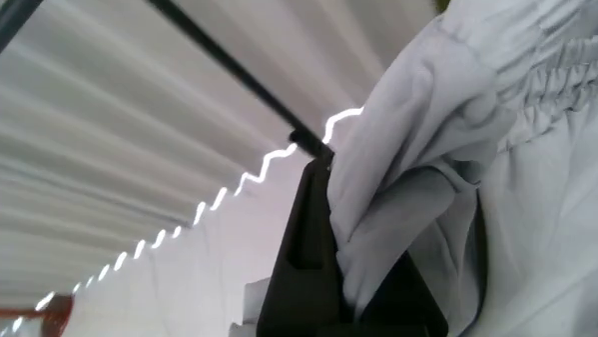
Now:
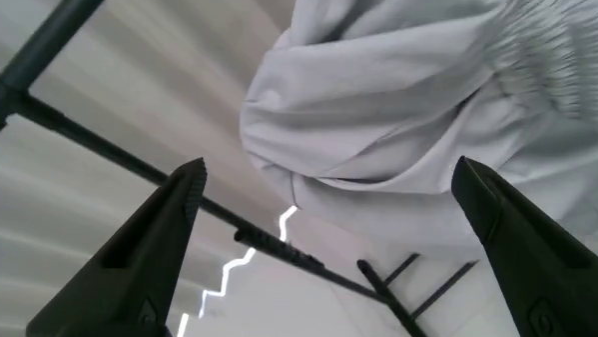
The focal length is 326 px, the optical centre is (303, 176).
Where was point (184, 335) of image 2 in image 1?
[219, 205]
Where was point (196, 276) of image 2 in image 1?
[239, 159]
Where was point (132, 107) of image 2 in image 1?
out of view
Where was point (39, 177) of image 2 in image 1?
[106, 30]
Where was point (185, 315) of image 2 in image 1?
[223, 189]
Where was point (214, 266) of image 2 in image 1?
[257, 153]
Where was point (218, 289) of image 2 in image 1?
[257, 174]
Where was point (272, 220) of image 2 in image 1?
[320, 119]
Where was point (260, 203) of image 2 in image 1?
[313, 102]
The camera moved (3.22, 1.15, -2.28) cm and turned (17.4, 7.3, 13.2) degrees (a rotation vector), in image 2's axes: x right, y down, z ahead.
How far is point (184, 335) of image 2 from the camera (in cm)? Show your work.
Same point in image 1: (219, 205)
Lens distortion: small
Corrected for the turn = (219, 205) rotated by (-17.4, -7.3, -13.2) degrees = (186, 341)
Disparity in y = 341 − 335 = 6 px, too small to triangulate
Depth ≈ 162.3 cm
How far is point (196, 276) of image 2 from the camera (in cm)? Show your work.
Same point in image 1: (239, 159)
Lens distortion: small
Corrected for the turn = (239, 159) rotated by (-17.4, -7.3, -13.2) degrees = (201, 282)
Disparity in y = 282 − 276 = 6 px, too small to triangulate
Depth ≈ 149.7 cm
